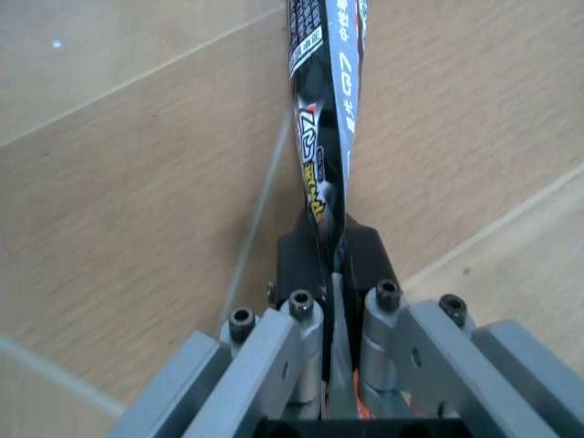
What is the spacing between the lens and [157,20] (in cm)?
18.4

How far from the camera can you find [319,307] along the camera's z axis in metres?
0.094

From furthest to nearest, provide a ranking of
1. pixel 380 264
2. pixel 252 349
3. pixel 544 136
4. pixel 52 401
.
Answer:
pixel 544 136 > pixel 52 401 > pixel 380 264 > pixel 252 349

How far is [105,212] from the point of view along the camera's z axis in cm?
15.9

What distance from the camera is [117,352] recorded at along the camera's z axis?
5.56 inches

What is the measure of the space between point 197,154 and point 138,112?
0.043 metres

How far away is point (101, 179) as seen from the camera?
0.536 ft

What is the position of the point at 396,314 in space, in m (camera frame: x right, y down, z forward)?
(0.033, 0.022, 0.090)

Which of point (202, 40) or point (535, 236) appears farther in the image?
point (202, 40)

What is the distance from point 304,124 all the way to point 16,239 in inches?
6.41

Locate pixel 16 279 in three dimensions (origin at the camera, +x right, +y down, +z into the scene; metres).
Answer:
(-0.143, 0.023, 0.153)

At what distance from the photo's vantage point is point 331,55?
0.398ft

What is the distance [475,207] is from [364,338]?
10.4cm

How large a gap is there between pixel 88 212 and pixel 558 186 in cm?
25.8

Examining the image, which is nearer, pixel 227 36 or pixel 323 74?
pixel 323 74

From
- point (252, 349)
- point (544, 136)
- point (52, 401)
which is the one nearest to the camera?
point (252, 349)

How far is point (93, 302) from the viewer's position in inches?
5.84

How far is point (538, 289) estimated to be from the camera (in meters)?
0.147

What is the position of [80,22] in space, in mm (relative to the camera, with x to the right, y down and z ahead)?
(-131, -94, 183)

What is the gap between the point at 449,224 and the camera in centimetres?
15.4

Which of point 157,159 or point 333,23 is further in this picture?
point 157,159

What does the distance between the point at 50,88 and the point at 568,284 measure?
0.301m
